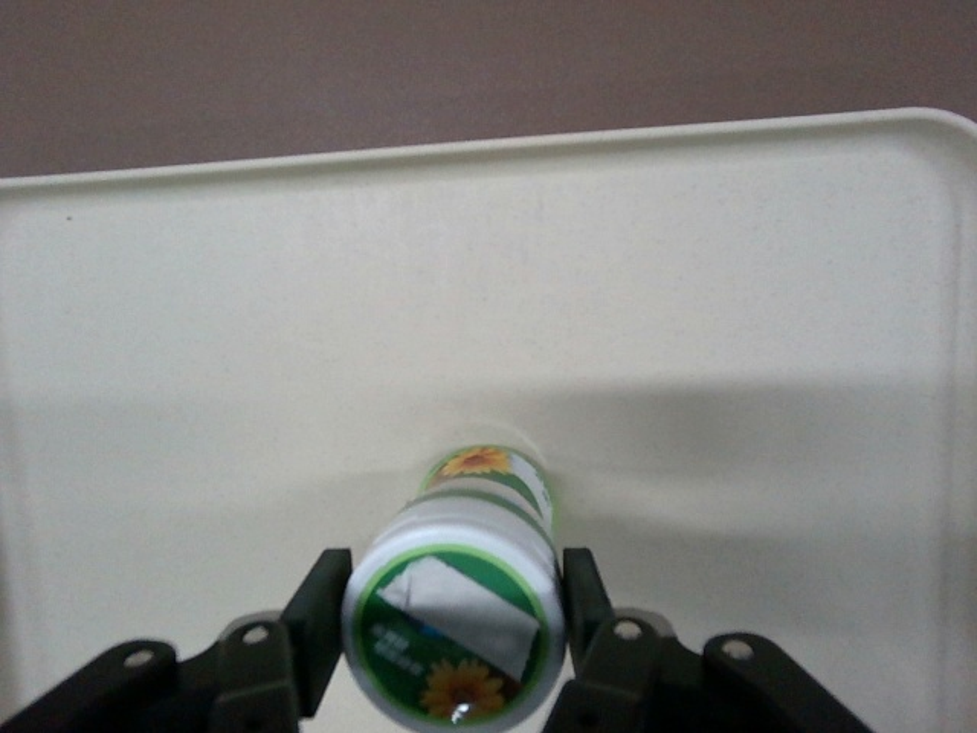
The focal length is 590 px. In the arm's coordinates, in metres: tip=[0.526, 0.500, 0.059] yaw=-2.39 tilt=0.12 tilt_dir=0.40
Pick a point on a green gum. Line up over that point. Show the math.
Green gum: pixel (457, 611)
Spot straight below the gripper: (458, 569)
Gap right in the image ≈ 0.004 m
Gap up in the image ≈ 0.000 m
Image right, in the arm's axes = (cos(yaw), sin(yaw)) = (cos(-2.39), sin(-2.39)) = (-0.731, -0.683)
Image up, in the arm's axes = (-sin(yaw), cos(yaw)) = (0.683, -0.731)
Move = gap right * image right + gap up * image up = 0.004 * (-0.731, -0.683) + 0.000 * (0.683, -0.731) = (-0.003, -0.003) m
New position = tip + move = (0.526, 0.500) + (-0.003, -0.003) = (0.523, 0.497) m
Length of the move = sqrt((-0.003)^2 + (-0.003)^2) = 0.004 m
Lined up to begin with (within 0.02 m)? 0.004 < 0.02, so yes
